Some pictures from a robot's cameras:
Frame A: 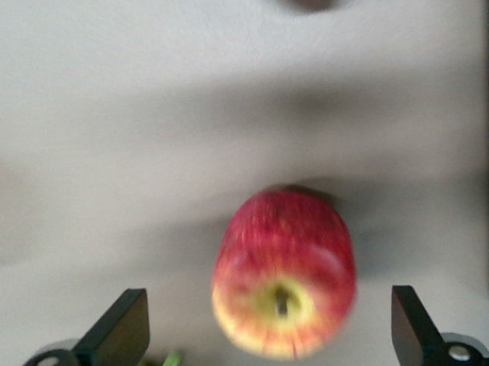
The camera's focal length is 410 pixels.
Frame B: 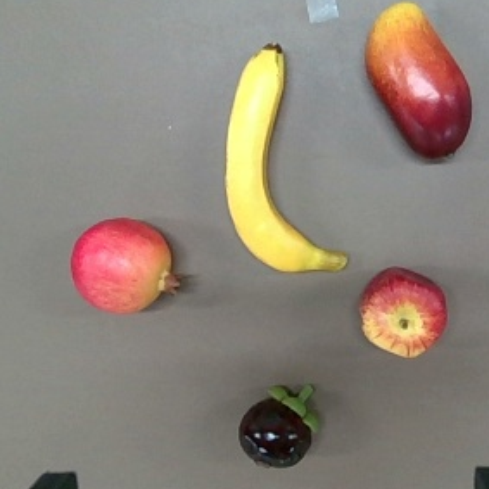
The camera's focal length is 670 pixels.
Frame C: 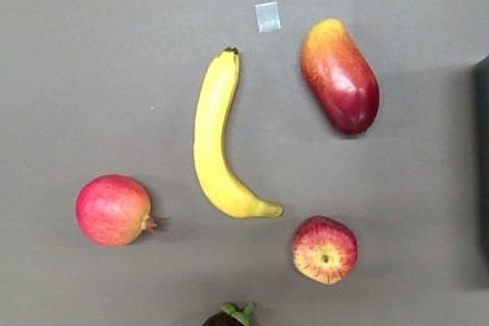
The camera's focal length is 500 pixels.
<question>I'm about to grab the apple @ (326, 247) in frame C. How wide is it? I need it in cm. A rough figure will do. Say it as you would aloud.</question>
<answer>seven centimetres</answer>
